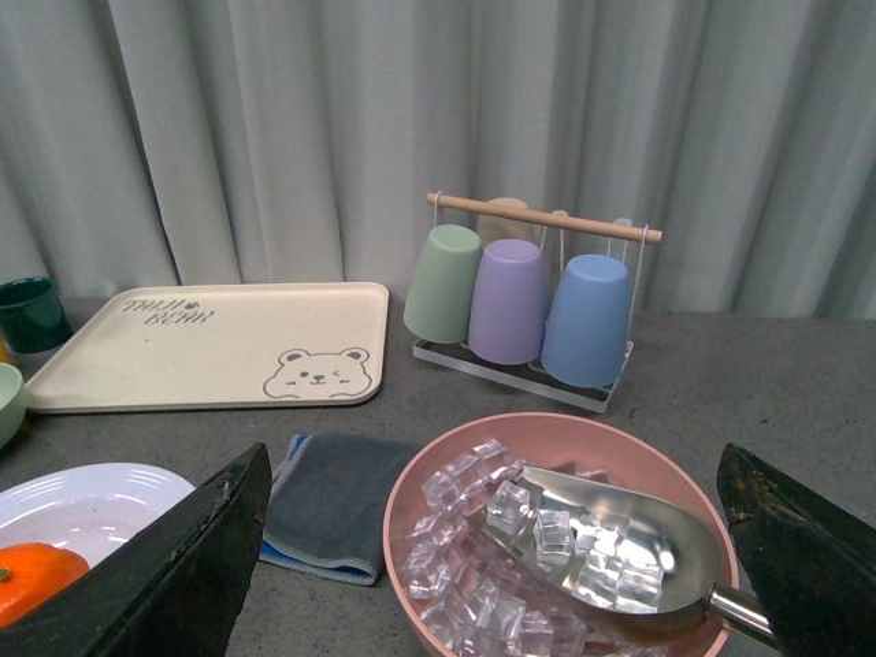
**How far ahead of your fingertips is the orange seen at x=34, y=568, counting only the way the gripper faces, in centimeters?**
14.3 centimeters

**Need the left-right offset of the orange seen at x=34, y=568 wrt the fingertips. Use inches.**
left: 10.3 inches

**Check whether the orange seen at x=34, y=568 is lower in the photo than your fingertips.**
yes

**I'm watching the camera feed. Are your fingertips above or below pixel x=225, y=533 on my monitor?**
above

